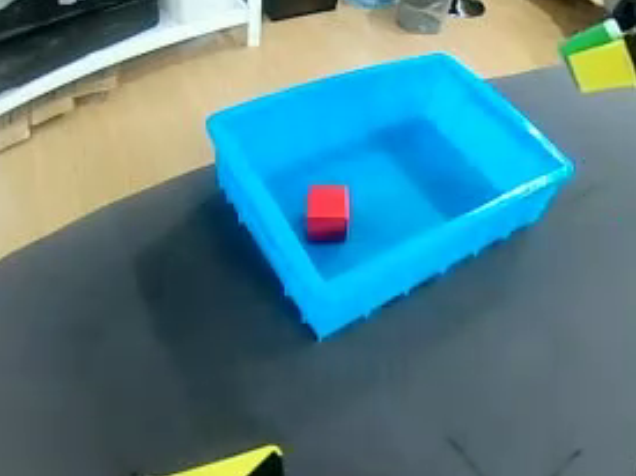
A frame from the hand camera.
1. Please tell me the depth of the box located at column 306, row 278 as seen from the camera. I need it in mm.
261 mm
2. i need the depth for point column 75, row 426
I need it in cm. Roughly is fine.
27 cm
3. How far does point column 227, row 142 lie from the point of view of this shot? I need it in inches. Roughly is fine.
13 in
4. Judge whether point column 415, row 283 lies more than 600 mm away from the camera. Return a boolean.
false
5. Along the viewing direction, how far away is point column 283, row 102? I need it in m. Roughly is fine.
0.36 m
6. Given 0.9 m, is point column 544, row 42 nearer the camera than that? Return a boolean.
false
